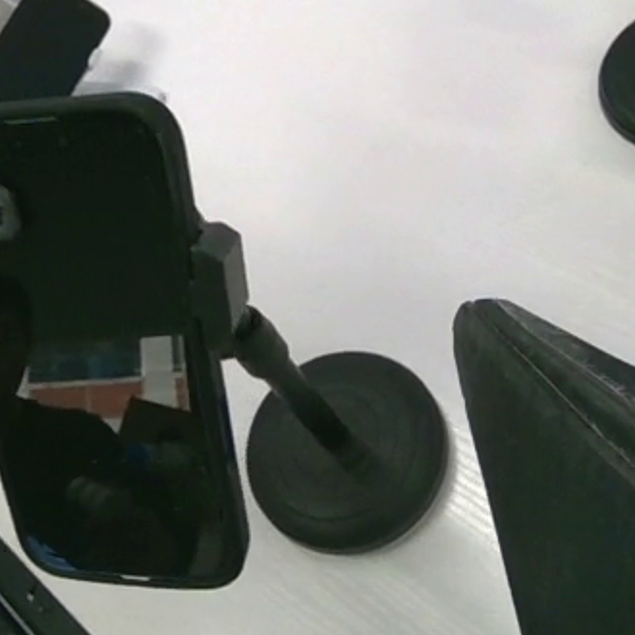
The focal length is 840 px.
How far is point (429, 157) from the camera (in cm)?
54.4
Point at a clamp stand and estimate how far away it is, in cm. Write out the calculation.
Pixel: (352, 439)
Opposite edges: (255, 418), (441, 487)
Span in pixels = √((441 - 255)² + (487 - 418)²) = 198 px
Physical span ≈ 11.2 cm
Distance = focal length · physical span / span in pixels = 840 · 11.2 / 198 = 47.5 cm
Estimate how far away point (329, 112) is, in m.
0.60
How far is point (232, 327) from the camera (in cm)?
21.8
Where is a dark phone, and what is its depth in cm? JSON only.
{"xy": [33, 66], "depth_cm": 65.1}
